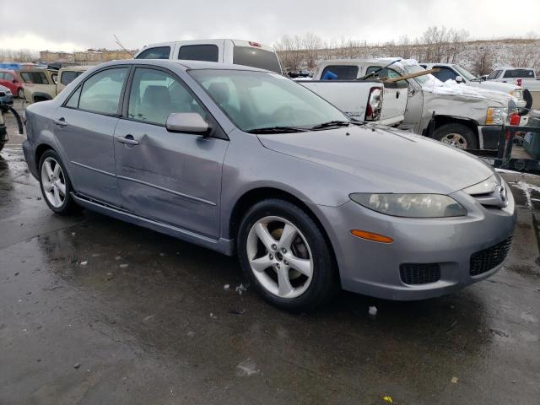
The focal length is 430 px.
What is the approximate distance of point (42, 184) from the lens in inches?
192

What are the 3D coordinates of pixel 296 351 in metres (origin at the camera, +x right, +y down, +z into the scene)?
(0.16, 0.87, 2.54)

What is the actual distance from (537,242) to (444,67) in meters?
8.72

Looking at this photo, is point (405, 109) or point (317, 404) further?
point (405, 109)

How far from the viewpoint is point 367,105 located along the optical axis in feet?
20.5

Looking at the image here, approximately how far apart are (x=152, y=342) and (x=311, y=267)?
3.52 feet

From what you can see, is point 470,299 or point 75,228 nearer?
point 470,299

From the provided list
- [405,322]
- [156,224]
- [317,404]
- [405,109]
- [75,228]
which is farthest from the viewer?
[405,109]

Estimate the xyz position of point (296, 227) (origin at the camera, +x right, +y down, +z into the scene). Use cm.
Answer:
(17, 16, 276)

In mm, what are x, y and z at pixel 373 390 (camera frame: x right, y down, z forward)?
(533, 968, 2242)

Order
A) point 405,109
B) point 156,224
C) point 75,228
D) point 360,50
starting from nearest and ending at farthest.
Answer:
1. point 156,224
2. point 75,228
3. point 405,109
4. point 360,50

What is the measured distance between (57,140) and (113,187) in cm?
104

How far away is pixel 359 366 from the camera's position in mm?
2430

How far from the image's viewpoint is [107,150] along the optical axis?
3830mm

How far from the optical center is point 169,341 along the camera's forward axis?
263 centimetres

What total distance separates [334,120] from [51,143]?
290cm

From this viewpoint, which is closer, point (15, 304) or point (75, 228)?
point (15, 304)

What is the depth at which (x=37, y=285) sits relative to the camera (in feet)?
10.9

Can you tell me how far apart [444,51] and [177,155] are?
178 ft

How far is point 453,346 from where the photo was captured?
8.60 ft

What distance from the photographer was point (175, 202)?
336 cm

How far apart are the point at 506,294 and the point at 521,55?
2483 inches

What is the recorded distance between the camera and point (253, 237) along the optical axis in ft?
9.93
